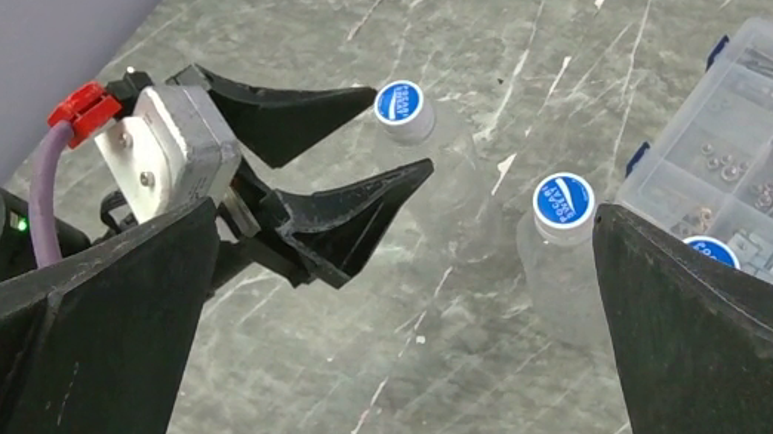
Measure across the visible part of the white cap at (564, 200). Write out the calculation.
True size ≈ 3.5 cm
Endpoints: (564, 172), (564, 245)
Apparent size = 245 − 172 = 73 px
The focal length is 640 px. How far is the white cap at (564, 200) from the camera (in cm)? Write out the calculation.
Depth = focal length × true size ÷ apparent size = 640 × 3.5 ÷ 73 = 30.7 cm
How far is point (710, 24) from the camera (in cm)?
58.1
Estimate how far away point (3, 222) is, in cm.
24.4
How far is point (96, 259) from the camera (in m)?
0.105
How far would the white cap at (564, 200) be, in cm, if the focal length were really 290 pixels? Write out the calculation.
Depth = focal length × true size ÷ apparent size = 290 × 3.5 ÷ 73 = 13.9 cm
